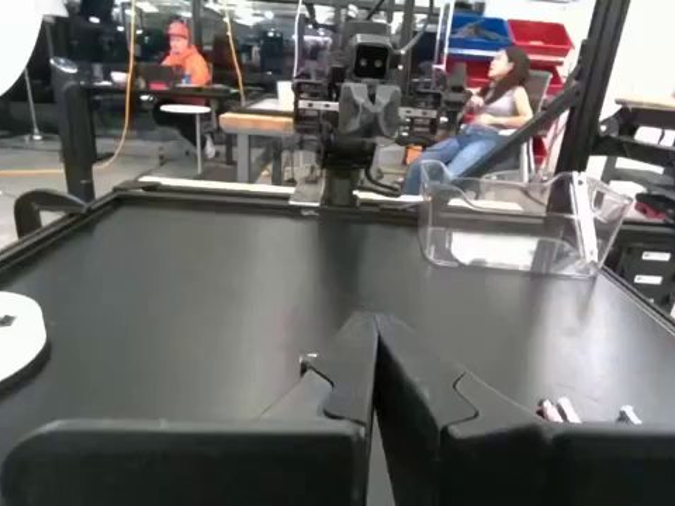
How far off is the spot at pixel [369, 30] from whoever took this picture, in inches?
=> Approximately 23.0 inches.
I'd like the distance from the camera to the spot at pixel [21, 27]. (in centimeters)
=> I'd say 31.5 centimeters.
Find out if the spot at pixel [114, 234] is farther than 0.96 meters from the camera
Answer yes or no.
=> no
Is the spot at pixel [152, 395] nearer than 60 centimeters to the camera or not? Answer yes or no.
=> yes
